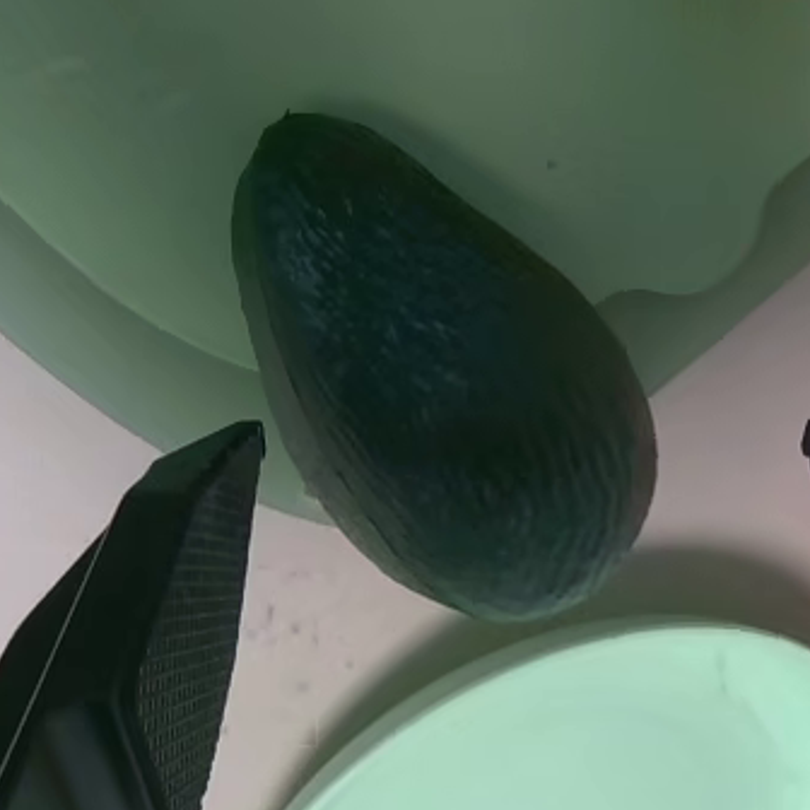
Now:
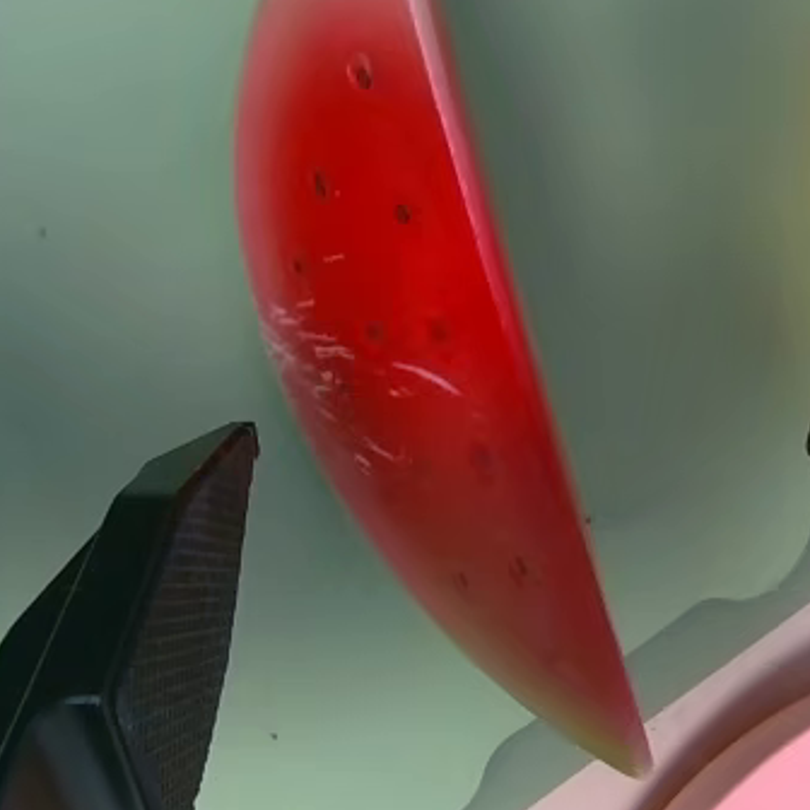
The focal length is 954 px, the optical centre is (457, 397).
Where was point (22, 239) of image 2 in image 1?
out of view
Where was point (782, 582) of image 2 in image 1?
out of view
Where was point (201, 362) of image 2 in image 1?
out of view
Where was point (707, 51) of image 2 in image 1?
out of view
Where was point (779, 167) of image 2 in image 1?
out of view
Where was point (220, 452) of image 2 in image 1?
on the gripper
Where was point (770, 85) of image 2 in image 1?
out of view
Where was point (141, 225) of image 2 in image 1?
out of view
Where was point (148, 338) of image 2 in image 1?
out of view
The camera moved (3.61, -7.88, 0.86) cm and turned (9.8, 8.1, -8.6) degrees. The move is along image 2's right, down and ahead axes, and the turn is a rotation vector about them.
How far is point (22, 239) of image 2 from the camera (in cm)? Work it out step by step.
Match in image 1: out of view, so can't triangulate
Estimated depth ≈ 15.3 cm
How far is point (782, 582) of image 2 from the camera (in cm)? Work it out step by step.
Match in image 1: out of view, so can't triangulate
Estimated depth ≈ 22.4 cm
